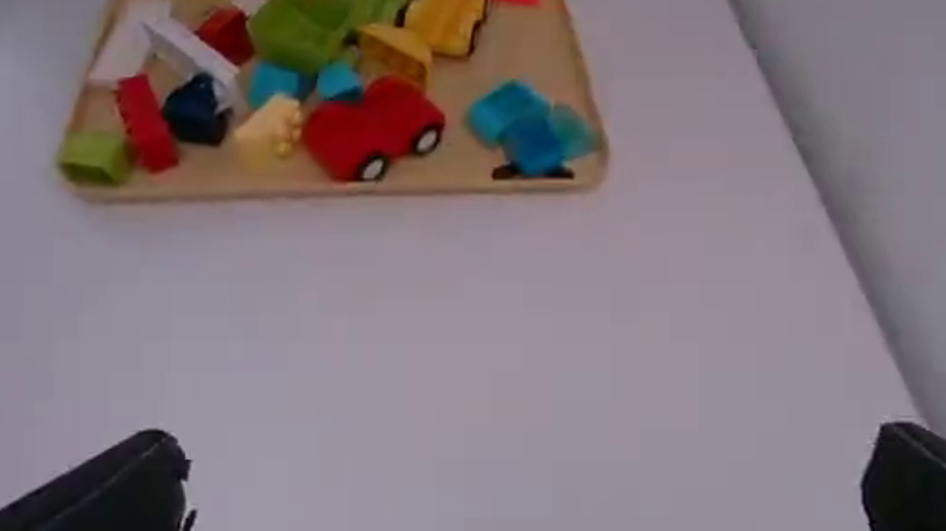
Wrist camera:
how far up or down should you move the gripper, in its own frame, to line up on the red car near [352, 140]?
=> down: 10.1cm
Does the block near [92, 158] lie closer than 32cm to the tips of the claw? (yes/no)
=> no
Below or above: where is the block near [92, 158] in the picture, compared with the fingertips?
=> above
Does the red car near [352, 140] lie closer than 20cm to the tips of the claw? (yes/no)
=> no
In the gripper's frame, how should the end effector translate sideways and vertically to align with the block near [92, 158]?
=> left: 27.3cm and down: 9.6cm
